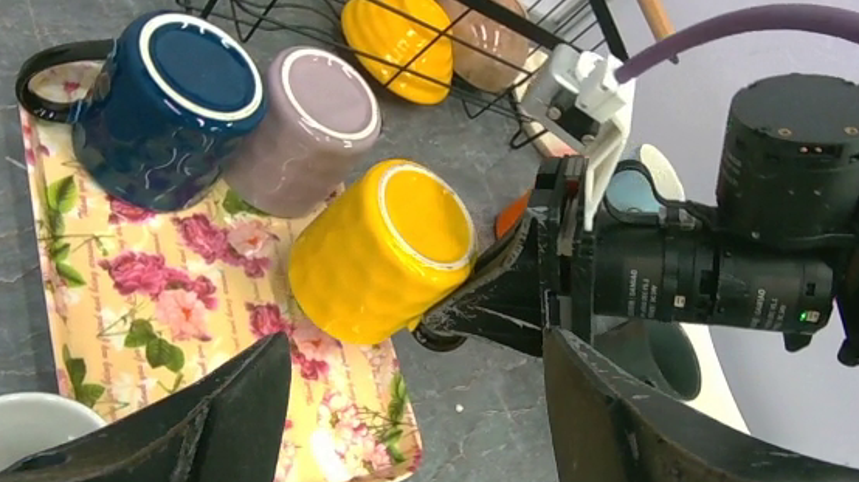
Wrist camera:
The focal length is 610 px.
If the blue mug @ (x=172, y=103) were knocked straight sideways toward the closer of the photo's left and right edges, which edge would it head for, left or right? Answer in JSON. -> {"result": "left"}
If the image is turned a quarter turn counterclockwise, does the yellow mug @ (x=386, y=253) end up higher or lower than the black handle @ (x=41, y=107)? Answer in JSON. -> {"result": "higher"}
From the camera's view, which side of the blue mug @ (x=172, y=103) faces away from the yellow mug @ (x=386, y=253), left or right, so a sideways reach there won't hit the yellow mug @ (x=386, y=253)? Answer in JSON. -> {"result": "left"}
